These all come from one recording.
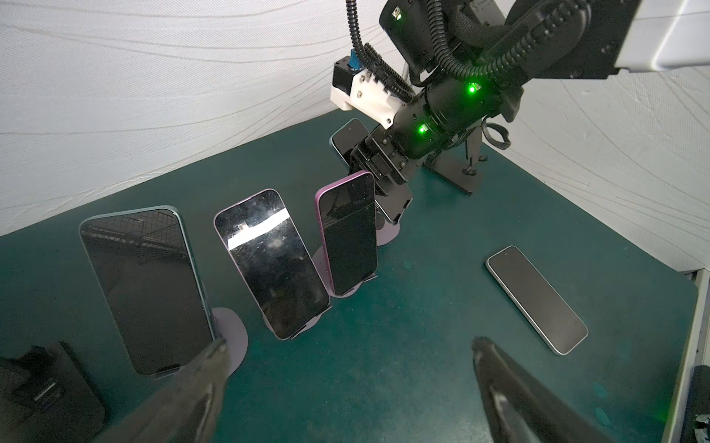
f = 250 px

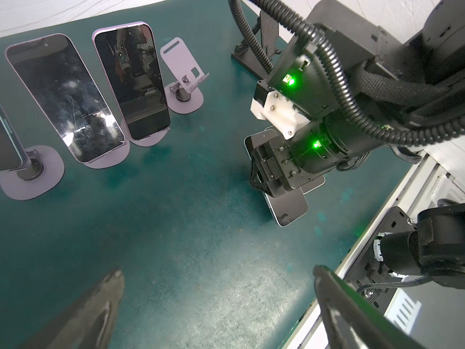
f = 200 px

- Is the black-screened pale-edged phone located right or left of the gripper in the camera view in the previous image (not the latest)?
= right
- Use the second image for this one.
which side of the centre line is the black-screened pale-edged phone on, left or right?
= left
